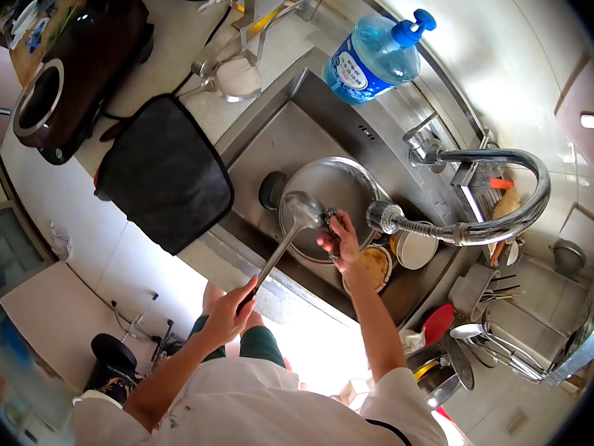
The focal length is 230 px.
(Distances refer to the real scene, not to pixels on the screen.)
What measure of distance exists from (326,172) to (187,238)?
1.295 feet

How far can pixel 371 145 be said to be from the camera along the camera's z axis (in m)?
0.518

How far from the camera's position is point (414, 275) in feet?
2.536

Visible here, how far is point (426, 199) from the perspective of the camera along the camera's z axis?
526mm

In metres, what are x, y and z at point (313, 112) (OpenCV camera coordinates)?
(0.046, -0.284, 0.540)

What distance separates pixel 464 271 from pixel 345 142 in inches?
21.94

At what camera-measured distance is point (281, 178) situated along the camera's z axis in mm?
481

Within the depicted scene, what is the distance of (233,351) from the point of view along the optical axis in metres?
0.674

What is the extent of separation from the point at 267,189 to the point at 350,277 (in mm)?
255

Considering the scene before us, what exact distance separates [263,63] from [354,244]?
41.0cm

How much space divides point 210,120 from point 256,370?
55.4 centimetres

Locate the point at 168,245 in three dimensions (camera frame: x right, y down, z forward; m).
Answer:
(-0.248, 0.046, 0.392)

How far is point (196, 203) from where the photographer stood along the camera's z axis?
1.279 ft

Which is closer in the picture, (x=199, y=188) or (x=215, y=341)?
(x=215, y=341)

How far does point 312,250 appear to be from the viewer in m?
0.671

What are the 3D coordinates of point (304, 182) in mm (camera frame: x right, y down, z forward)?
(20, -109, 614)

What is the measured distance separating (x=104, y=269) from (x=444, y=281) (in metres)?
1.784

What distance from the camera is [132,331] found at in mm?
976

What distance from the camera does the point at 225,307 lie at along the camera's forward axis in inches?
14.27
